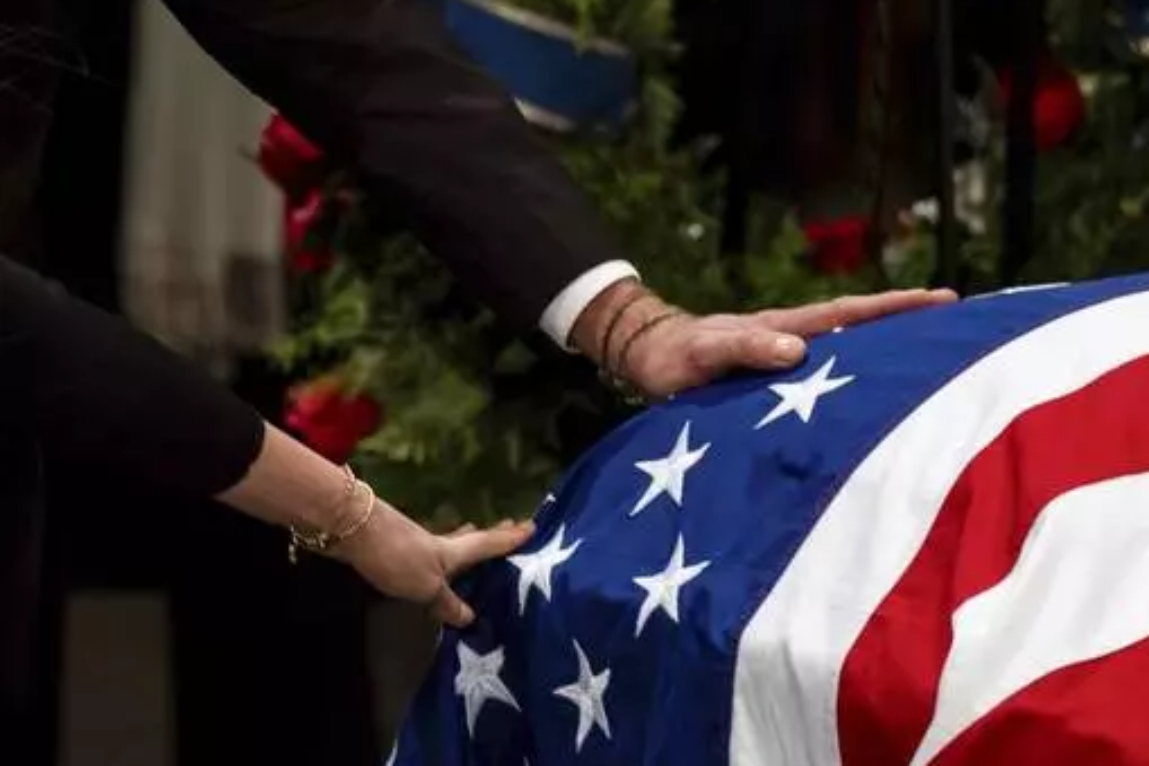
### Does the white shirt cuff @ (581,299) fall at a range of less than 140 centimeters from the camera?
no

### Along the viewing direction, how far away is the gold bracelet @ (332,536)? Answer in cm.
238.7 centimeters

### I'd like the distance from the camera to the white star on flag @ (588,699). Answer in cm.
228.1 centimeters

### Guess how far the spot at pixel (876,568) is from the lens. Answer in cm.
210.4 centimeters

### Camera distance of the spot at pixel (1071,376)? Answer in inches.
86.0 inches

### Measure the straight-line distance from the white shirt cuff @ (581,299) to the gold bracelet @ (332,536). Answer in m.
0.257 meters

